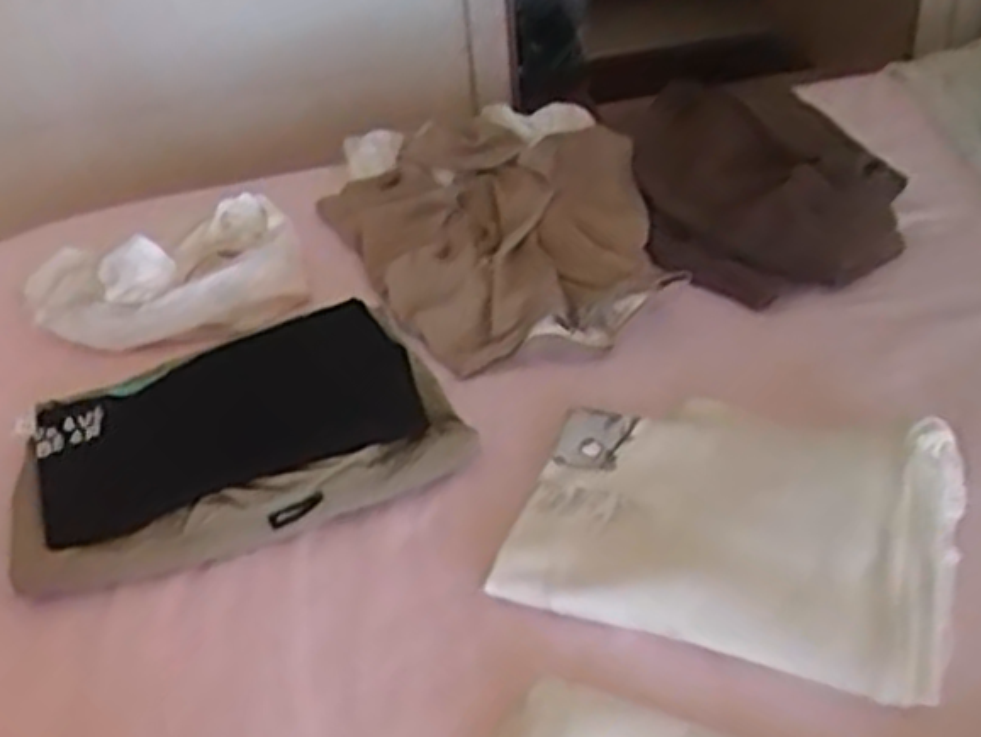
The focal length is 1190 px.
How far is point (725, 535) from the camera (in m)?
0.668
